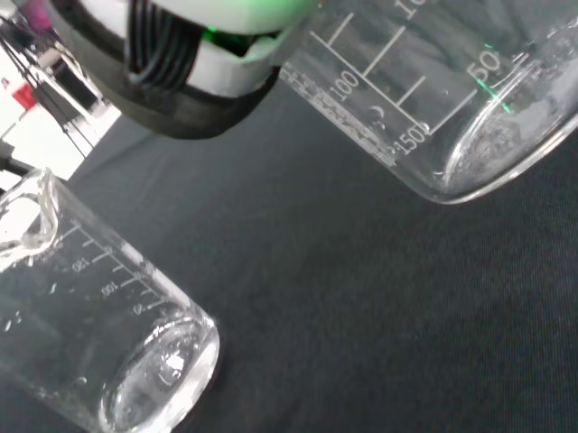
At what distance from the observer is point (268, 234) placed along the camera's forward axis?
0.282 m

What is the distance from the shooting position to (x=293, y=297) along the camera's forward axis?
231 mm

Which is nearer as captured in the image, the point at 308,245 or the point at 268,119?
the point at 308,245

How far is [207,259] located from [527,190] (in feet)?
0.568

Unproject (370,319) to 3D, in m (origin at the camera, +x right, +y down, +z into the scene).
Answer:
(0.028, 0.036, 0.194)

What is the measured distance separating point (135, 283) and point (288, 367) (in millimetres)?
70

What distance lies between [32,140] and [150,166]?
17.067ft

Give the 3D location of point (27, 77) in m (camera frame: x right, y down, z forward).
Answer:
(-2.449, -1.305, 5.169)

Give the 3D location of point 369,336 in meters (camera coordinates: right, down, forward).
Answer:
(0.027, 0.041, 0.189)

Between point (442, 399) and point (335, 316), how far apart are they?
2.33 inches

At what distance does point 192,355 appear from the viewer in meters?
0.229

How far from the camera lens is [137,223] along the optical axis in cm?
41.6

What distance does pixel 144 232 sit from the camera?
1.294 ft

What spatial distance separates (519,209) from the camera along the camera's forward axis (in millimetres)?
189

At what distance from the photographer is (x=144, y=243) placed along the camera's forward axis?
0.378 metres

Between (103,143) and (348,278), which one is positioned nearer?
(348,278)

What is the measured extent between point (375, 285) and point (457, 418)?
65mm

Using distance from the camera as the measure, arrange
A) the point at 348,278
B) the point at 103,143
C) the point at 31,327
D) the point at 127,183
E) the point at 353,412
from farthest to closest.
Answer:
the point at 103,143 → the point at 127,183 → the point at 348,278 → the point at 31,327 → the point at 353,412

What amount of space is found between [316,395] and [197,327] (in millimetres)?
72

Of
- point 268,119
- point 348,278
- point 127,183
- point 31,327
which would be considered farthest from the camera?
point 127,183

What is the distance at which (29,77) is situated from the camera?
519.4cm

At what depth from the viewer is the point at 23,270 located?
0.187m

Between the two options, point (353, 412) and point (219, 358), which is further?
point (219, 358)
